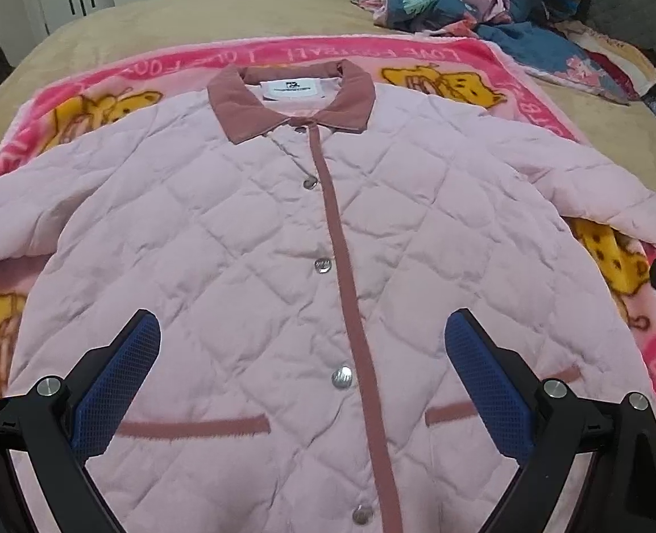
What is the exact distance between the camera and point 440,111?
436 millimetres

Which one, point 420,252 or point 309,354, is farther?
point 420,252

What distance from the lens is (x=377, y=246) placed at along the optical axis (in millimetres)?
309

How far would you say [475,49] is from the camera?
65.5 centimetres

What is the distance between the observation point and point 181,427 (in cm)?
20.3

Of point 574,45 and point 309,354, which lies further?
point 574,45

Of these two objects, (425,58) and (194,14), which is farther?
(194,14)

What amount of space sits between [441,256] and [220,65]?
0.518 metres

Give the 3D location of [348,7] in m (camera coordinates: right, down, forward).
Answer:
(0.080, -0.798, 0.873)

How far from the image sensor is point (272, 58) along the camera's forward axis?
1.846 ft

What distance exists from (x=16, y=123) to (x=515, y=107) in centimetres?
94.1

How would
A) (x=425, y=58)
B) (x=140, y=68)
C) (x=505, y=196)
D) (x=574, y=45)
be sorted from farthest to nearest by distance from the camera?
(x=574, y=45) → (x=425, y=58) → (x=140, y=68) → (x=505, y=196)

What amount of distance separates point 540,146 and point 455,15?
0.555m

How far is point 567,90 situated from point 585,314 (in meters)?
0.686

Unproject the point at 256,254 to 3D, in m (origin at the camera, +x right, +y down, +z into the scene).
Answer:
(-0.061, -0.010, 0.299)

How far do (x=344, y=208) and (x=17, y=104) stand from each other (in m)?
0.831

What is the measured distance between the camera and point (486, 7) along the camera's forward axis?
717 mm

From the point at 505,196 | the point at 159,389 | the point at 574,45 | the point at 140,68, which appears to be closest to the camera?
the point at 159,389

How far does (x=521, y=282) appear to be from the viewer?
0.936 feet

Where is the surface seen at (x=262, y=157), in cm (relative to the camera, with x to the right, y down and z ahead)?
(-7.2, -12.2, 37.3)

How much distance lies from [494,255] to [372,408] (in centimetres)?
18.1

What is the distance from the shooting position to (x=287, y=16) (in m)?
0.790

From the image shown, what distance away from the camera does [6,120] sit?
480 millimetres
